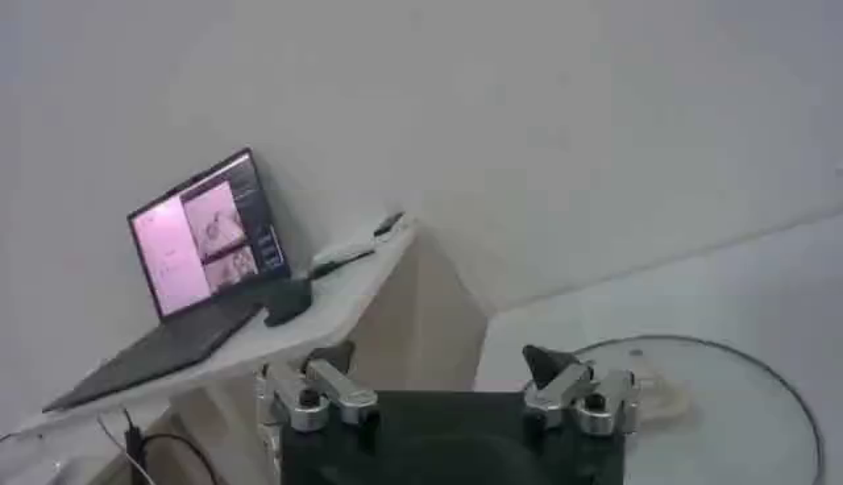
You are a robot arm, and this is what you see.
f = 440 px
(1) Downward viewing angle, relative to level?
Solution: About 15 deg
